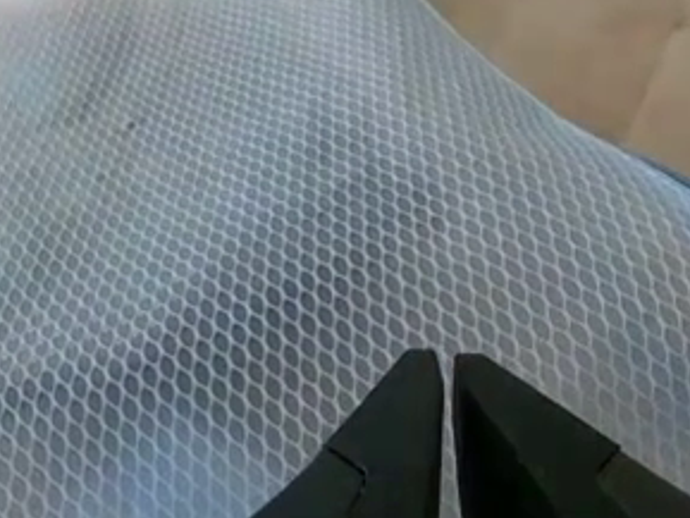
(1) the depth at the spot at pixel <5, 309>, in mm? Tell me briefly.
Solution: 185mm, roughly.
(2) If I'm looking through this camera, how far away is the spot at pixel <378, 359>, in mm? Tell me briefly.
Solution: Roughly 159mm from the viewpoint.
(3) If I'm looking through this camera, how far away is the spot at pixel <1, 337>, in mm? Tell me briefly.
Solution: Roughly 180mm.
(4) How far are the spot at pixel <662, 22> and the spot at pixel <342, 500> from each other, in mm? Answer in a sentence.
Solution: It comes to 270mm.
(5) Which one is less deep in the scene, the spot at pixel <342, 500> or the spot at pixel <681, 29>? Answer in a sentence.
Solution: The spot at pixel <342, 500> is closer to the camera.
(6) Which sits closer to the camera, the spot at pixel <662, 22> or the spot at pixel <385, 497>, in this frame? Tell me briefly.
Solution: the spot at pixel <385, 497>
